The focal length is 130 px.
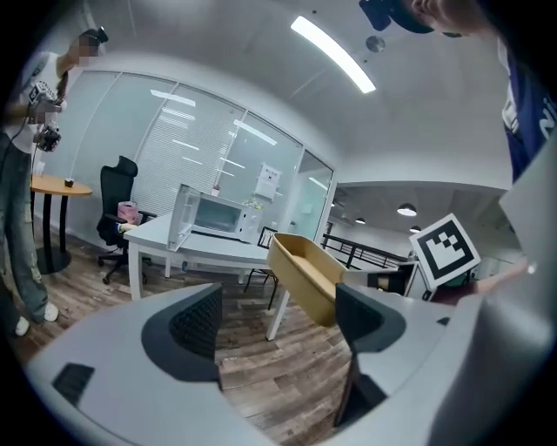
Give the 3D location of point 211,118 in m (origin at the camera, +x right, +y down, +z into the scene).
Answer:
(-0.896, -1.355, 1.333)

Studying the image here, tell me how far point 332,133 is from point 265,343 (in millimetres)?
3518

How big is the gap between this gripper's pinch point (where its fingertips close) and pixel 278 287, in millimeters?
2000

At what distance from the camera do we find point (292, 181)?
6.953ft

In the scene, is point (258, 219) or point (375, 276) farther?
point (258, 219)

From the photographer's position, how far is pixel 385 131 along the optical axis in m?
1.879

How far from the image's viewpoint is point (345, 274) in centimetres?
19.8

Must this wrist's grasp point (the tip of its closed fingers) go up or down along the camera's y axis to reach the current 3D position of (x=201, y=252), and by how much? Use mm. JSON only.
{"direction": "down", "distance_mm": 78}

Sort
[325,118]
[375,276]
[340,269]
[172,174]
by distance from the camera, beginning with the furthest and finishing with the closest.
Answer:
[325,118] > [172,174] > [340,269] > [375,276]

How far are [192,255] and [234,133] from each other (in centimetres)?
170.4

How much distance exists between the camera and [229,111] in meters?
1.424

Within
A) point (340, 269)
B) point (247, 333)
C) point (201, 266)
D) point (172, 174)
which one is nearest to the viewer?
point (340, 269)

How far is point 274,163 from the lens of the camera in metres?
1.904

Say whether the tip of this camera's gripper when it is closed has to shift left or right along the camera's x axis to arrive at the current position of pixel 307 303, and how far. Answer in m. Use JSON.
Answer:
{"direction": "right", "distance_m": 0.027}

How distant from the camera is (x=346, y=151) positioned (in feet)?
8.747

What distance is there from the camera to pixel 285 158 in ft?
6.488

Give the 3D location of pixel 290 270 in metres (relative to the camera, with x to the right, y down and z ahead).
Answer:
(0.014, 0.066, 0.174)

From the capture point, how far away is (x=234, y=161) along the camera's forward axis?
1602mm

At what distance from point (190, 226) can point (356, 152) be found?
127.86 inches

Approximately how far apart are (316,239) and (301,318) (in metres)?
1.623

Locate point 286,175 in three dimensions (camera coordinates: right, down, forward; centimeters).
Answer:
(11.2, -75.9, 204.0)

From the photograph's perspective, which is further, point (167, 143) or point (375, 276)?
point (167, 143)

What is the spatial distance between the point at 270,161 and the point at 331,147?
1.510 metres

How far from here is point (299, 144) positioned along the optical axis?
2069mm

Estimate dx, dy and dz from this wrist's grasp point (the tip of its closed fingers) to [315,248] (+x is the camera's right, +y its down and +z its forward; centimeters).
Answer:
(6.6, 0.1, 15.5)

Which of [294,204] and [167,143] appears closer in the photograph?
[167,143]

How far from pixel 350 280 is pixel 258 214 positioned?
0.779 metres
